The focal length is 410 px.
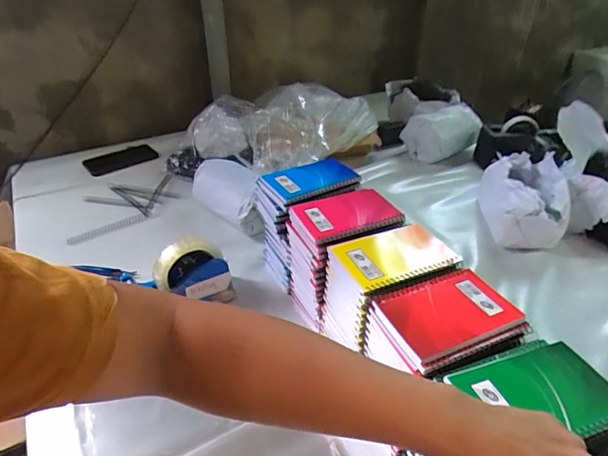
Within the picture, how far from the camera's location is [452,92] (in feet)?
3.856

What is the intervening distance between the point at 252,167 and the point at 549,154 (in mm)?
598

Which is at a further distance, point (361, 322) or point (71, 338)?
point (361, 322)

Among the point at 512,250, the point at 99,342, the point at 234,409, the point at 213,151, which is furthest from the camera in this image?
the point at 213,151

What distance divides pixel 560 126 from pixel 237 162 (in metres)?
0.638

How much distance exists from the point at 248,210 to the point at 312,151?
0.717 ft

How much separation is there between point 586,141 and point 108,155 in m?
1.080

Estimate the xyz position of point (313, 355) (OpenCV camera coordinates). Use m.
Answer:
(0.006, 0.087, 0.281)

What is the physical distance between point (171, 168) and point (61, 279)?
2.567 ft

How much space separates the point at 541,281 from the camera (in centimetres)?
72.0

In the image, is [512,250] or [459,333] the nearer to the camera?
[459,333]

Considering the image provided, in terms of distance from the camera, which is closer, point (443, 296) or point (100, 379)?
point (100, 379)

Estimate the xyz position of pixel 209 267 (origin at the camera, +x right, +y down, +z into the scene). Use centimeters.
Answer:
(-14.7, 6.0, 63.7)

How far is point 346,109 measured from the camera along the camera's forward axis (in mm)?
1070

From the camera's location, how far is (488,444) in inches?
10.07

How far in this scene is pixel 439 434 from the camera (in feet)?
0.848

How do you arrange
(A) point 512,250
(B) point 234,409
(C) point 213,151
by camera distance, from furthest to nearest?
(C) point 213,151 > (A) point 512,250 > (B) point 234,409

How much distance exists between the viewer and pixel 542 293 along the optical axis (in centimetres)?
69.2

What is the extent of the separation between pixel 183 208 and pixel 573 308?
723 mm

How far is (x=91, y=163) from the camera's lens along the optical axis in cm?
104.5

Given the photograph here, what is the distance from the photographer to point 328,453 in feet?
1.551

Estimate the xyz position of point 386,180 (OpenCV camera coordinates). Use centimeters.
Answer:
(19.7, -11.4, 99.6)

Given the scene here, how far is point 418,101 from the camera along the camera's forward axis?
3.804ft
